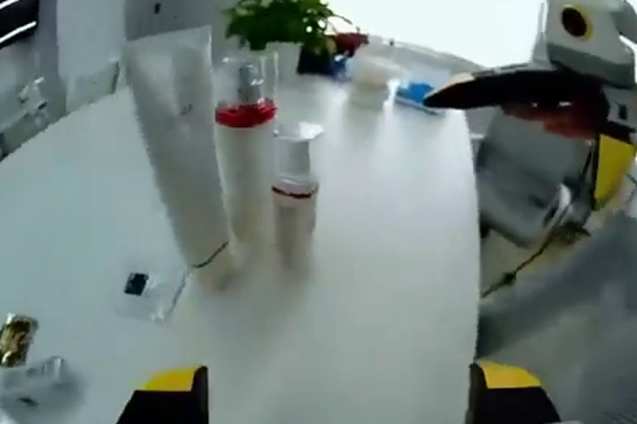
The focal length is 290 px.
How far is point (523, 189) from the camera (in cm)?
121.1
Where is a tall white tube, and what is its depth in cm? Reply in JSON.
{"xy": [168, 65], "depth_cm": 10.5}
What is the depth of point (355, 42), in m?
1.070
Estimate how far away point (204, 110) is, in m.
0.144
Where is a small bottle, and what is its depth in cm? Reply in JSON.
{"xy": [293, 191], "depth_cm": 18.4}
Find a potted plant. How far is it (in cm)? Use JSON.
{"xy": [288, 18], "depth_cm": 61.6}
